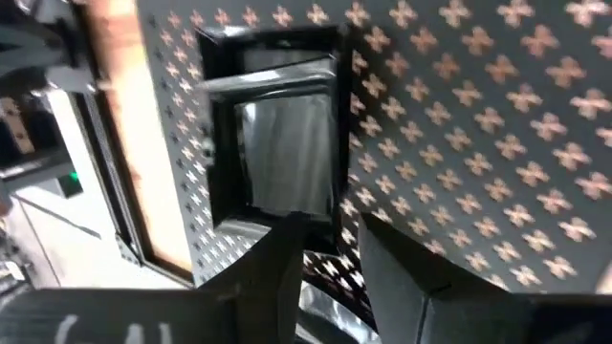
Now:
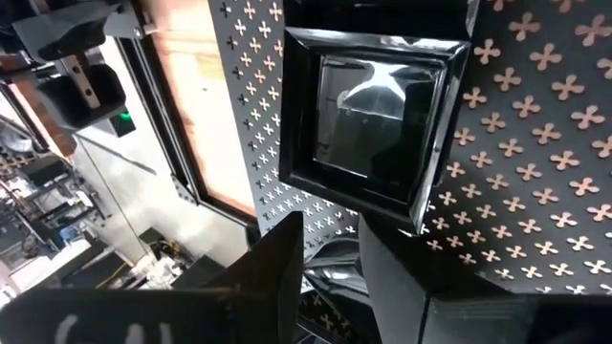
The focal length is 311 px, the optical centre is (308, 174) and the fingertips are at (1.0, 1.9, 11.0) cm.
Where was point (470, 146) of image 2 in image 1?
[374, 172]
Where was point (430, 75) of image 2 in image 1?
[321, 100]
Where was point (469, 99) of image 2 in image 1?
[365, 127]
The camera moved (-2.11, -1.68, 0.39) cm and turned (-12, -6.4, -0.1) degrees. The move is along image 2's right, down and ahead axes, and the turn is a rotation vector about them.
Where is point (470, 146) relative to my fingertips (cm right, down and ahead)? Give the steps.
Match in image 1: (374, 172)
Lens distortion: small
Without the rotation = (374, 172) rotated by (12, 6.4, 0.1) degrees = (414, 105)
Disparity in x = 414 - 470 = -56 px
Pixels from centre = 414 - 308 = 106 px
Depth = (focal length * move right - pixels from centre * move ahead) / disparity = (311 * (-2.11) - 106 * 0.39) / (-56) = (-656.21 - 41.34) / (-56) = -697.55 / (-56) = 12.5 cm
Right of the camera = (x - centre x) * depth / focal length = (470 - 308) * 12.5 / 311 = 6.5 cm
Down from the camera = (y - centre y) * depth / focal length = (146 - 174) * 12.5 / 311 = -1.1 cm
Offset = (right, down, depth) - fingertips = (6.5, -1.1, 12.5) - (1.0, 1.9, 11.0) = (5.5, -3.0, 1.5) cm
Between the fingers? no
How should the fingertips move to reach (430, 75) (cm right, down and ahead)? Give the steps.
Match in image 1: (321, 100)
Lens distortion: small
Without the rotation = (321, 100) rotated by (12, 6.4, 0.1) degrees = (359, 25)
Disparity in x = 359 - 430 = -71 px
Pixels from centre = 359 - 308 = 51 px
Depth = (focal length * move right - pixels from centre * move ahead) / disparity = (311 * (-2.11) - 51 * 0.39) / (-71) = (-656.21 - 19.89) / (-71) = -676.1 / (-71) = 9.5 cm
Right of the camera = (x - centre x) * depth / focal length = (430 - 308) * 9.5 / 311 = 3.7 cm
Down from the camera = (y - centre y) * depth / focal length = (75 - 174) * 9.5 / 311 = -3.0 cm
Offset = (right, down, depth) - fingertips = (3.7, -3.0, 9.5) - (1.0, 1.9, 11.0) = (2.7, -4.9, -1.5) cm
Between the fingers? no
